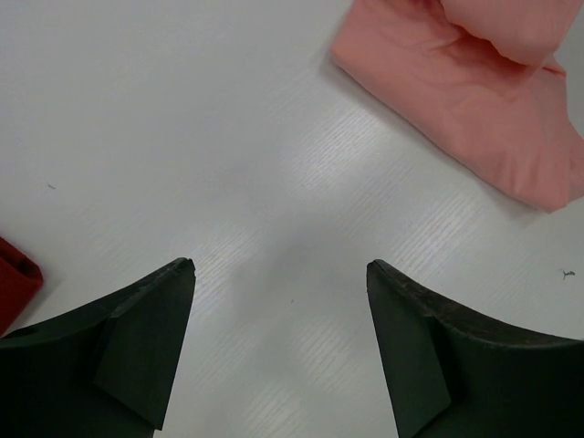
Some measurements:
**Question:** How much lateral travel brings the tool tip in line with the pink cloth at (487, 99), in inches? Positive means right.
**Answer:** +7.0

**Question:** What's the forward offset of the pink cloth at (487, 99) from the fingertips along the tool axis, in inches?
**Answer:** 7.9

